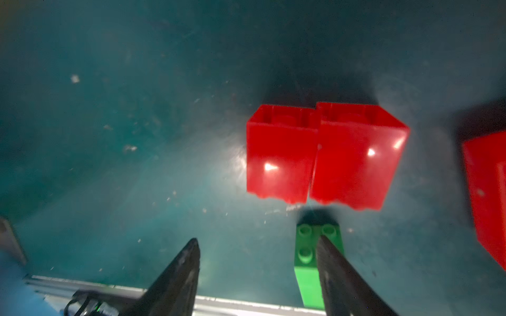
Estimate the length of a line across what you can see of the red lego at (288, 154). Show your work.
Physical size: about 3.1 cm
Endpoints: (247, 150), (314, 157)
Size in pixels = sqrt((314 - 247)^2 + (157 - 150)^2) = 67 px
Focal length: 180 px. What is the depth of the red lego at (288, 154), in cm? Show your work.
Distance = focal length * physical size / size in pixels = 180 * 3.1 / 67 = 8.3 cm
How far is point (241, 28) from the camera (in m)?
0.094
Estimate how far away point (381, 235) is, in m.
0.123
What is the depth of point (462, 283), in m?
0.122
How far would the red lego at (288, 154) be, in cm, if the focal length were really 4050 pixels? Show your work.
Distance = focal length * physical size / size in pixels = 4050 * 3.1 / 67 = 187.4 cm
